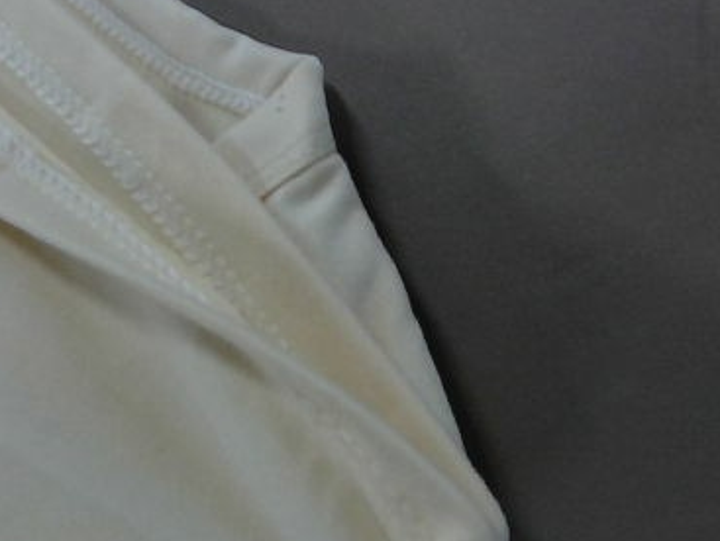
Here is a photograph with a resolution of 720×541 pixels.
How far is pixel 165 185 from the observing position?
7.89 inches

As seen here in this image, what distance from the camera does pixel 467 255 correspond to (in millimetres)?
192

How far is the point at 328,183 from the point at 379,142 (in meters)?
0.014

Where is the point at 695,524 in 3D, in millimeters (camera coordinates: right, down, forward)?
(67, 50, 185)

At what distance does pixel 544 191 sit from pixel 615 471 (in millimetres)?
59

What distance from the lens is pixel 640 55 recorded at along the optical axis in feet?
0.585

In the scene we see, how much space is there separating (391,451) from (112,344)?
0.073 meters

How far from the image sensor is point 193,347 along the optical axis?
0.198m

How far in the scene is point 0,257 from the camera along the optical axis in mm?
214

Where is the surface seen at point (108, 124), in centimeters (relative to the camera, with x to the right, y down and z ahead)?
(-5.8, -3.3, 20.5)

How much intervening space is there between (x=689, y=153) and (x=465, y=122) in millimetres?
44

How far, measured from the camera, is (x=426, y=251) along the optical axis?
0.636 ft

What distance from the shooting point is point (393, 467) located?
0.176 meters

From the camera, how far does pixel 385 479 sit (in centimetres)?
17.7

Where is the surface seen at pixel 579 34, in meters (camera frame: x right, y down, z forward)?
(0.044, -0.048, 0.181)

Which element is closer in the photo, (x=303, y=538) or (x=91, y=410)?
(x=303, y=538)

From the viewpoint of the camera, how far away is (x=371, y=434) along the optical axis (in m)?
0.178

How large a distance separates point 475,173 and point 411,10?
0.037 m

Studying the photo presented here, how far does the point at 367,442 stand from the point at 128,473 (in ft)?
0.197

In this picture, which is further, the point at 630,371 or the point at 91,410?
the point at 91,410
